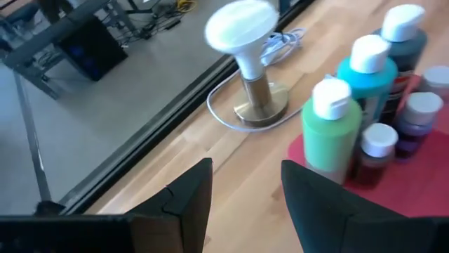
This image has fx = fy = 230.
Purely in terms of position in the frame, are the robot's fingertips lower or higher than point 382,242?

higher

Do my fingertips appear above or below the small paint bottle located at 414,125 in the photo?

below

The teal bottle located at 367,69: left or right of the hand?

right

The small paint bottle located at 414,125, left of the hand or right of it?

right

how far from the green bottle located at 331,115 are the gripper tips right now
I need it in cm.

11.0 cm

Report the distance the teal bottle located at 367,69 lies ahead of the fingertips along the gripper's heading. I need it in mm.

110 mm

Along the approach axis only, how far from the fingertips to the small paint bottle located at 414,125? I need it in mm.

121 mm

